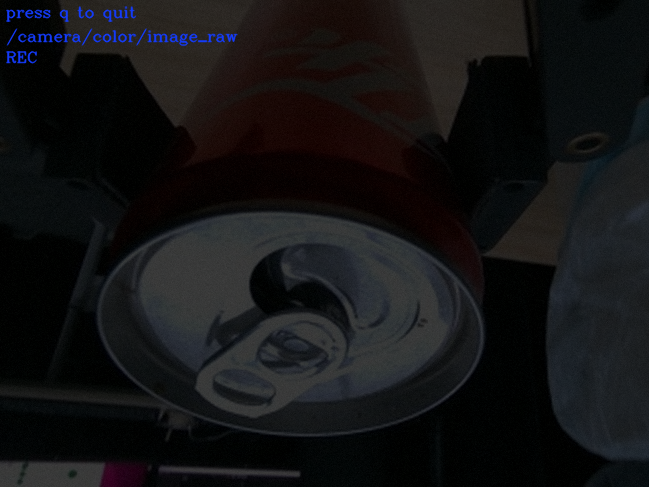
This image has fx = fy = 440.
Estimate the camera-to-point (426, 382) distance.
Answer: 9.1 centimeters
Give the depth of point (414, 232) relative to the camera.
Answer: 6.4 centimeters
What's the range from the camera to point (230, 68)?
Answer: 8.8 centimeters
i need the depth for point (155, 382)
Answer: 8.9 centimeters
